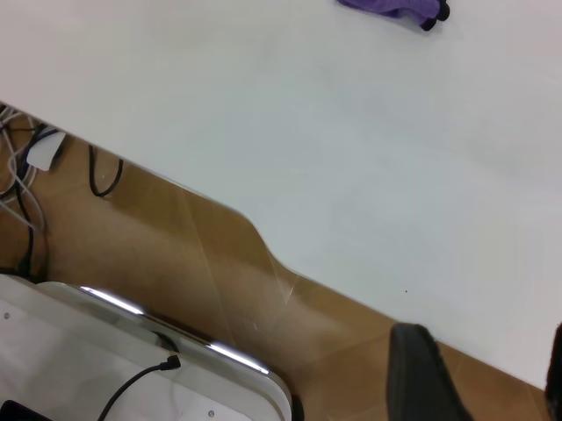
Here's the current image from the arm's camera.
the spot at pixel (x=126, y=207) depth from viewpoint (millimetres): 1415
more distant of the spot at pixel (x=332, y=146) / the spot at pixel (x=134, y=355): spot at pixel (x=134, y=355)
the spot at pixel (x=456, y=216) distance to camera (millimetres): 438
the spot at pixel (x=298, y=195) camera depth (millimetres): 450
